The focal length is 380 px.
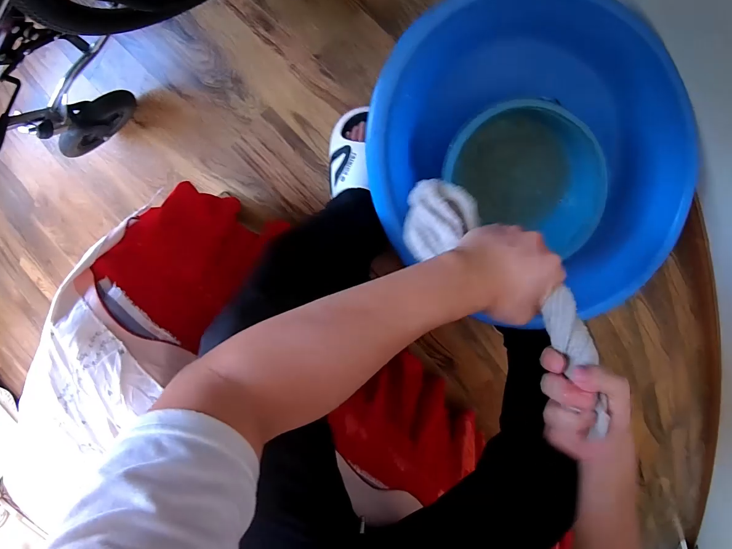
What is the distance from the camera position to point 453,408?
850 millimetres

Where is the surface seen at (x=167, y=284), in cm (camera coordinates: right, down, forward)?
(-25.3, 1.1, 43.5)

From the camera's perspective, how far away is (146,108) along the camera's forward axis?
2.165 feet

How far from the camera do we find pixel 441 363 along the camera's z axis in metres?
0.90

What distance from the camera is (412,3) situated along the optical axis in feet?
1.79

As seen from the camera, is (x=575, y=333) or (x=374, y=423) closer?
(x=575, y=333)

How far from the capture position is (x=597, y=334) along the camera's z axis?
2.865 ft

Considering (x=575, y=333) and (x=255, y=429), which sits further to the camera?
(x=575, y=333)

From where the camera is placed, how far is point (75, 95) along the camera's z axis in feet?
2.06

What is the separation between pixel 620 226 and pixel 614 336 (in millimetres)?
393

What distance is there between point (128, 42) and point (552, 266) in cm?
87.5

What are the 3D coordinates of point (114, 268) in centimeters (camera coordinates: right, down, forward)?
(-29.4, -0.9, 37.2)

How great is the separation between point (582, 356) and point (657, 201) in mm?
564

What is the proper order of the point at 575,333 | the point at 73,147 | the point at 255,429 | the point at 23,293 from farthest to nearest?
the point at 23,293, the point at 73,147, the point at 575,333, the point at 255,429

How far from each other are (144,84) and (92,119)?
17.8 cm

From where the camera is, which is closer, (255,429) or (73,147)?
(255,429)

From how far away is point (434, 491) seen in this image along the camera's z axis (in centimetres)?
62.8

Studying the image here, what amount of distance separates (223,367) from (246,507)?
91 millimetres

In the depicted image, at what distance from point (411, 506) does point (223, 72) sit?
0.86 metres

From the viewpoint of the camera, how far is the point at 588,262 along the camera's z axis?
68.6 cm

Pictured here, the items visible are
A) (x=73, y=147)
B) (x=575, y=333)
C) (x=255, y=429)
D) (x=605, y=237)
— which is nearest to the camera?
(x=255, y=429)

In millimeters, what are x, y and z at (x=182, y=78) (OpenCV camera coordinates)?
(-362, -404, 623)

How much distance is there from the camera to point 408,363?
32.77 inches
